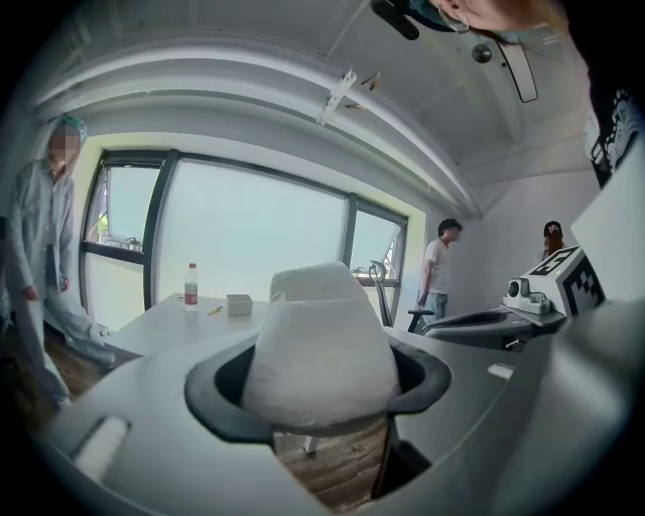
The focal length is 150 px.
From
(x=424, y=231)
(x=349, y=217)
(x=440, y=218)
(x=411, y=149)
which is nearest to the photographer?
(x=411, y=149)

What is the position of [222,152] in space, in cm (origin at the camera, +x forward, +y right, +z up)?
(90.7, -76.6, 78.8)

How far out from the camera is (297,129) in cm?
94.4

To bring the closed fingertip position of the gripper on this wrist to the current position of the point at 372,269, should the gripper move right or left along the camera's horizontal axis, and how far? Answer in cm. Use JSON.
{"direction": "right", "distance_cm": 38.1}

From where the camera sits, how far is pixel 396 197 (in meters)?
1.383

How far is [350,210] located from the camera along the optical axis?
1473mm

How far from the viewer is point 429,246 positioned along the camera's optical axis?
4.850 feet

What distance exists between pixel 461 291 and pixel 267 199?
9.959 feet

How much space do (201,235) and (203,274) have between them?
1.045 ft

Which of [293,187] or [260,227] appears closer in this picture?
[260,227]

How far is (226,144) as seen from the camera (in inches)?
32.01

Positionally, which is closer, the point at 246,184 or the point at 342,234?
the point at 246,184

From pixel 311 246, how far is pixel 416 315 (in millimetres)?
1174

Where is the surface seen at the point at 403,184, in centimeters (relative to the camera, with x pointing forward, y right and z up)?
(143.6, 87.6, 75.9)

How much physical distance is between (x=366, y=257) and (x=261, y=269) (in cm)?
126.6

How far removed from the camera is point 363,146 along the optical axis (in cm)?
104.7

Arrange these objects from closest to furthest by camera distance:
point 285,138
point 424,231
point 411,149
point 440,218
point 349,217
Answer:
1. point 285,138
2. point 411,149
3. point 349,217
4. point 424,231
5. point 440,218

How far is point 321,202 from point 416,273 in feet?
4.473

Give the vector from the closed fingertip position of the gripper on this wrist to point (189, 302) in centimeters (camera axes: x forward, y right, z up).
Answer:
(43.8, -61.2, -16.5)

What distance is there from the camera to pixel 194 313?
537 millimetres

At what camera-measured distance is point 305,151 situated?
0.984 metres

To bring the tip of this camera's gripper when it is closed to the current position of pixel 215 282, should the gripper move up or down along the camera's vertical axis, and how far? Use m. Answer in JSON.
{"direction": "down", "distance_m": 0.172}

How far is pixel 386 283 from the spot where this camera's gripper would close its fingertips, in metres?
1.899

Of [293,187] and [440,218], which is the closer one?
[293,187]

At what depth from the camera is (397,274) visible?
6.056 feet

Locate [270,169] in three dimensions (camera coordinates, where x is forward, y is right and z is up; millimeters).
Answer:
(1163, -441, 732)

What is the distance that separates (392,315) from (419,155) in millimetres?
1848
